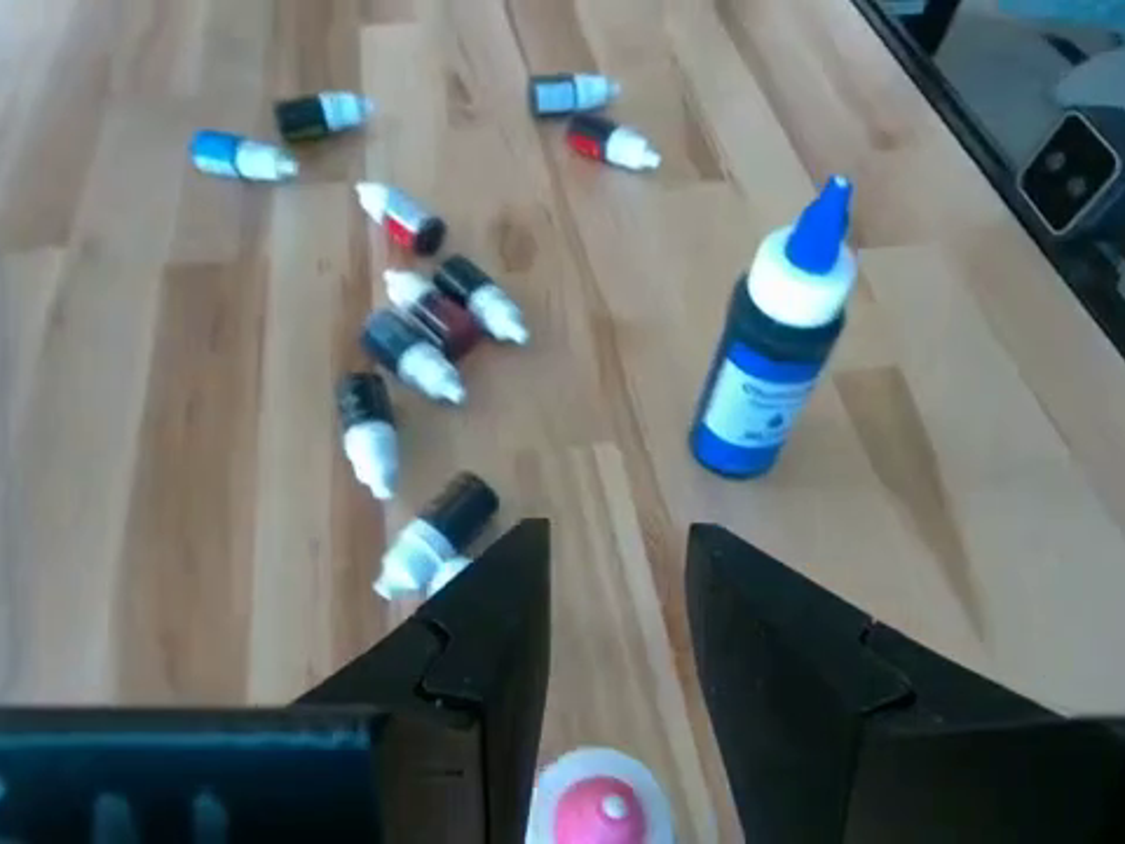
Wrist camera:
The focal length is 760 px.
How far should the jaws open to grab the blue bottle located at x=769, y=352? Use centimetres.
3.2 cm
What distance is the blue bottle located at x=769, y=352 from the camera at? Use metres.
0.226 m
